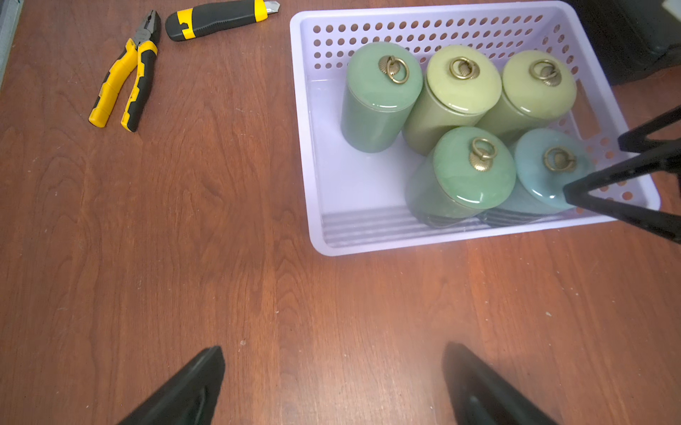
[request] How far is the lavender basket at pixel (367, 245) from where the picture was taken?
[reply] around 20.5cm
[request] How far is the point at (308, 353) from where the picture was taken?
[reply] around 25.7cm
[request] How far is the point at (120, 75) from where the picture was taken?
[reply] around 30.9cm
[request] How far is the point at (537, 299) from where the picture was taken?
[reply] around 28.4cm
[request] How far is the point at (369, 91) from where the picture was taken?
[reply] around 23.7cm
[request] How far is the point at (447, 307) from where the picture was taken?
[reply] around 27.7cm
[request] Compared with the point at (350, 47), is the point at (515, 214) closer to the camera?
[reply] yes
